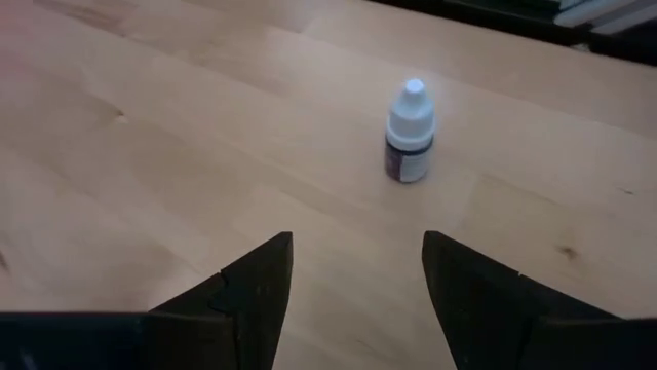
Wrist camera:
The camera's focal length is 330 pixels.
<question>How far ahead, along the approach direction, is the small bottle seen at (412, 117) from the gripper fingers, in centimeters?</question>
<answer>1.9 cm more.</answer>
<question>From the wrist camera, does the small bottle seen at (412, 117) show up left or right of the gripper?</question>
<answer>My answer: right.</answer>
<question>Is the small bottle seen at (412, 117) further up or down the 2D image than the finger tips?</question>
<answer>The small bottle seen at (412, 117) is further up in the 2D image.</answer>
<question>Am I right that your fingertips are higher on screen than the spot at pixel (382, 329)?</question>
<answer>Yes.</answer>
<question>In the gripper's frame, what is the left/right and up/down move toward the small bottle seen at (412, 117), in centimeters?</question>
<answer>Move 1.8 cm right and 3.9 cm up.</answer>
